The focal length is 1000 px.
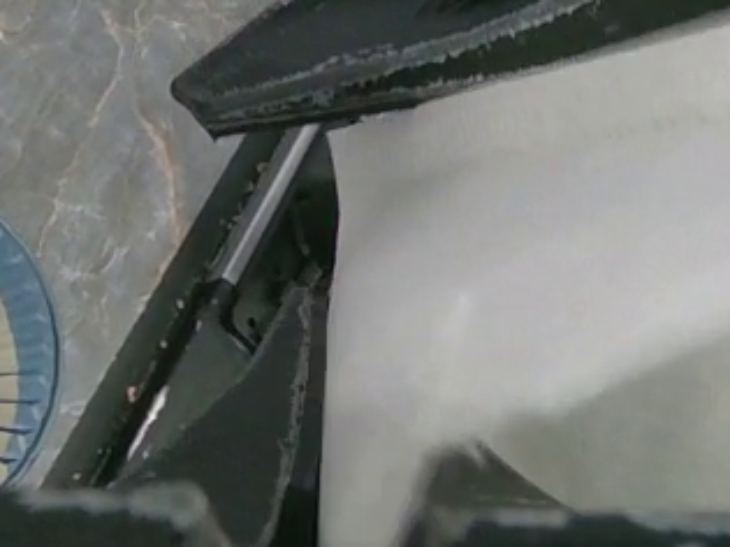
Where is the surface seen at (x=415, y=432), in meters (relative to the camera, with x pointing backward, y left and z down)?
(-0.092, -0.004, 0.014)

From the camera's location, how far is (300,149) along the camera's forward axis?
2.153ft

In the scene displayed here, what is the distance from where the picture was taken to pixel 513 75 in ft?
0.394

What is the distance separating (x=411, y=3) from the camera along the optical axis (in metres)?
0.133

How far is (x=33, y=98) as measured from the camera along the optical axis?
526 mm

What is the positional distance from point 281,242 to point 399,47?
1.657 ft

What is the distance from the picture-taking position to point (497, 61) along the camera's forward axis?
12.0 centimetres

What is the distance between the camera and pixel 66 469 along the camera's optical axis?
0.502 metres

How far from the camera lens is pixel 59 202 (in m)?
0.525

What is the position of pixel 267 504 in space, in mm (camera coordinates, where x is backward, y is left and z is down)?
(-72, 7, 16)

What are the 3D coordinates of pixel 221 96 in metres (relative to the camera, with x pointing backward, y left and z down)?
(-0.131, 0.019, -0.024)

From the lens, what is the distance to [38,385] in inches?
12.15

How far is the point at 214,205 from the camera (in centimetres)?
61.3
